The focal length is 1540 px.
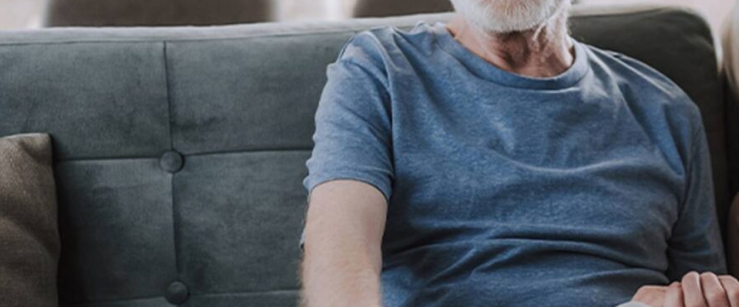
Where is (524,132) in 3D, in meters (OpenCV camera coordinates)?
(0.18, -0.03, 1.79)

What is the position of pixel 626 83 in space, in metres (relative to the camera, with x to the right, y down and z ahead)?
(0.32, -0.09, 1.88)

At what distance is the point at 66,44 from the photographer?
1918 mm

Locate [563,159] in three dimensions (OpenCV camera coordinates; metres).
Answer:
(0.23, 0.01, 1.79)

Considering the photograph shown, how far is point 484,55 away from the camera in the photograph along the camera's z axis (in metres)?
1.85

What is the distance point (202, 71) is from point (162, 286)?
0.26 m

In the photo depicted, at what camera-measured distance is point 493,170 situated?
1.76 meters

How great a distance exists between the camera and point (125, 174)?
1877mm

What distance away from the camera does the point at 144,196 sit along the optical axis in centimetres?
187

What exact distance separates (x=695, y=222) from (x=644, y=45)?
0.25 meters

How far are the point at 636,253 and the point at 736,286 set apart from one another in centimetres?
22

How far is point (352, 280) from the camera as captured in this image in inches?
59.9

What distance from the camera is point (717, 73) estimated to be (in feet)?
6.44

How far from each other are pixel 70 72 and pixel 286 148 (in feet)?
0.90

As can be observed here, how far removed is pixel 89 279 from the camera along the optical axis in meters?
1.87

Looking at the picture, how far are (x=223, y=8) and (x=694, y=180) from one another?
48.1 inches

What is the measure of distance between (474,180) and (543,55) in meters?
0.20

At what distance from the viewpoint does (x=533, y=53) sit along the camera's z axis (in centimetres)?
185
